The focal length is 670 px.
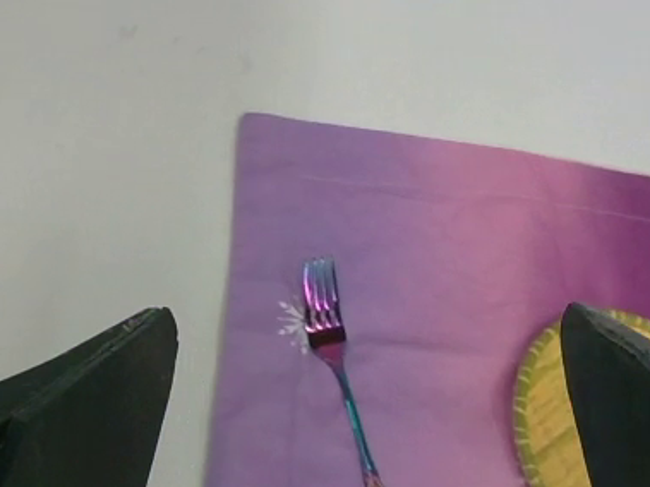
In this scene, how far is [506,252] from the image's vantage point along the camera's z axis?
0.502 metres

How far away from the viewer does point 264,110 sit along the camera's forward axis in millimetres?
515

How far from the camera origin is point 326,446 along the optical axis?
410 mm

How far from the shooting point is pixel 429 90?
1.847 feet

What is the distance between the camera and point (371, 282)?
0.468m

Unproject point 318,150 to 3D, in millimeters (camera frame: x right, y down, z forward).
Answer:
(-5, -71, 508)

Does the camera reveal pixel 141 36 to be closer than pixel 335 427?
No

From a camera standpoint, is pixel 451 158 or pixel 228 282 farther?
pixel 451 158

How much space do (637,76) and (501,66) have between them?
0.150 meters

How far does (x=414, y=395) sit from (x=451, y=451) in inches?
1.67

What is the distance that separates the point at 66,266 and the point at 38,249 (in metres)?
0.021

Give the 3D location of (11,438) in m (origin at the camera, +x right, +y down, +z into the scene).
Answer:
(-0.039, 0.024, 0.086)

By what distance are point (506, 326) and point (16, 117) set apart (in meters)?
0.370

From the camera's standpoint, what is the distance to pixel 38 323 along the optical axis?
40.9 cm

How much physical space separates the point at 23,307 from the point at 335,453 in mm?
207

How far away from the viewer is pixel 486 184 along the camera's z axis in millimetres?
528

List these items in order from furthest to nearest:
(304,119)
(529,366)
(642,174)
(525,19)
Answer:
(525,19) → (642,174) → (304,119) → (529,366)

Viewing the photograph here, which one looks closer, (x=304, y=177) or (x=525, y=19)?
(x=304, y=177)

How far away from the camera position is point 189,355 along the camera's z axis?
0.419 meters

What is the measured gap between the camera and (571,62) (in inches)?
24.45

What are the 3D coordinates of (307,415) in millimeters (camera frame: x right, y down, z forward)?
(-10, 106, 416)

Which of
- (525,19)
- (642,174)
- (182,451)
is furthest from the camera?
(525,19)

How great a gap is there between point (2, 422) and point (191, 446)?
325mm
